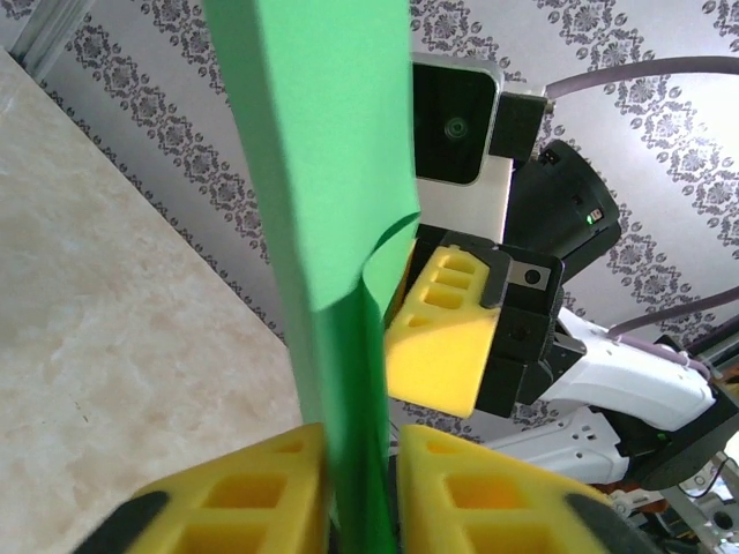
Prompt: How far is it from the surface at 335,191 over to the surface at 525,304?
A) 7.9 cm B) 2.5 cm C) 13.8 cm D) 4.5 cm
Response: C

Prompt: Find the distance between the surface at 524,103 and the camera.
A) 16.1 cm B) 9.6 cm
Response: A

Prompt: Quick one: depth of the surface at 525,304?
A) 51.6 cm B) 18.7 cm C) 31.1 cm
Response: B

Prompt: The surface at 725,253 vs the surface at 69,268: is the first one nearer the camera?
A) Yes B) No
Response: B

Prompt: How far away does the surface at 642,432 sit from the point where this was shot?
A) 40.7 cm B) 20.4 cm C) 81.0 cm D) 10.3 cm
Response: A

